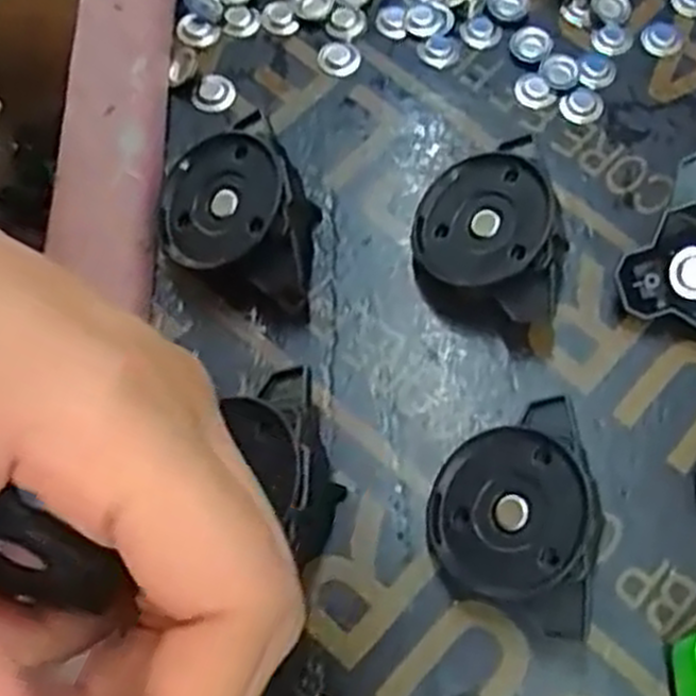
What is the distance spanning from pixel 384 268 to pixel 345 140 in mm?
48

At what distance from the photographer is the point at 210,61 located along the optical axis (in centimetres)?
29.6

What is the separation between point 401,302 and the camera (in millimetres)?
259

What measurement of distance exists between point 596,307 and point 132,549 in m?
0.160

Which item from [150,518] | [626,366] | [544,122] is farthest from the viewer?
[544,122]

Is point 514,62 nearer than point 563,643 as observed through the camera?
No

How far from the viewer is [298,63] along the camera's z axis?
0.959ft

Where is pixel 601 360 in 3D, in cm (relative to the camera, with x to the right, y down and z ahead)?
(7.6, 0.4, 24.4)

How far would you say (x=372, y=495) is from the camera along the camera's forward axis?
23.8 cm

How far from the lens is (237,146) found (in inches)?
10.07

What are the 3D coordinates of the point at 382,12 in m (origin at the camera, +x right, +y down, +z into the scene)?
(0.013, -0.119, 0.297)

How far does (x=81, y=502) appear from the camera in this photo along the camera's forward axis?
0.138 m

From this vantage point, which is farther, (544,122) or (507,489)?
(544,122)

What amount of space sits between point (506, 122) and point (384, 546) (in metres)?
0.142

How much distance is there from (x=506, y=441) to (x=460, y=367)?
0.036m

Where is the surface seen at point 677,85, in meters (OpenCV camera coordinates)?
(0.111, -0.089, 0.270)

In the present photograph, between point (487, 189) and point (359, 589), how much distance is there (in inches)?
4.64

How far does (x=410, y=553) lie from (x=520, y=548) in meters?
0.035

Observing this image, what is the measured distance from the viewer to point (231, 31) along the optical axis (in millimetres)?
301

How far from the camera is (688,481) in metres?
0.228

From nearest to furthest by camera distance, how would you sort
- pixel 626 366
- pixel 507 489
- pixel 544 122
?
pixel 507 489
pixel 626 366
pixel 544 122

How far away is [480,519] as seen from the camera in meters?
0.218

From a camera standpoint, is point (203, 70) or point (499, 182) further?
point (203, 70)
